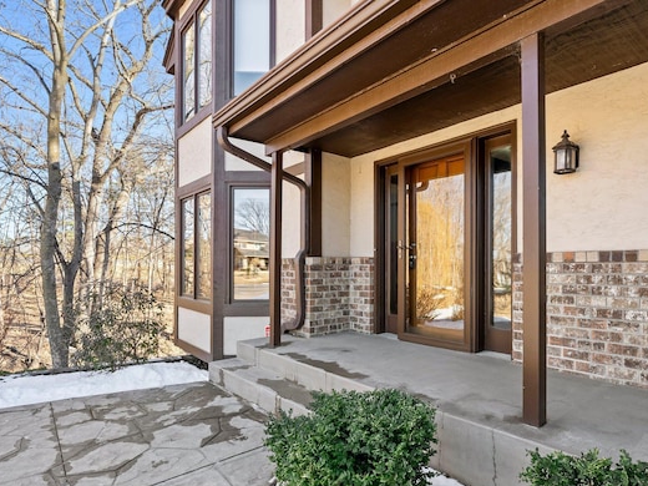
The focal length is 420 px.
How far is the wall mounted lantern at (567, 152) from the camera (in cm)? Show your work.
Endpoints: (565, 129), (567, 174)
True size ≈ 33.1 cm
Size in pixels = √((567 - 565)² + (174 - 129)²) = 45 px
Depth = focal length · true size / size in pixels = 420 · 33.1 / 45 = 308.9 cm
